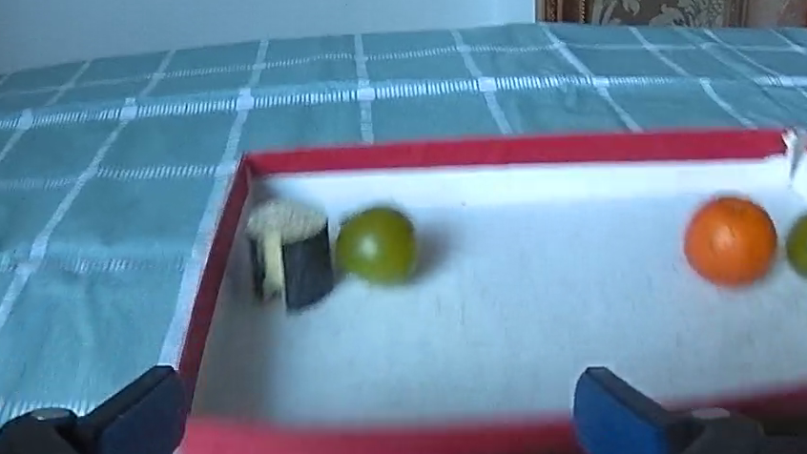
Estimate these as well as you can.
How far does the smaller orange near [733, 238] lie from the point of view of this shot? roughly 27.5 centimeters
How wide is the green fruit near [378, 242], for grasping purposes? roughly 3.3 centimeters
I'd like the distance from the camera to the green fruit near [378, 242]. roughly 28.5 centimeters
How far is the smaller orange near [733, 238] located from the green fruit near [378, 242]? roughly 15.0 centimeters
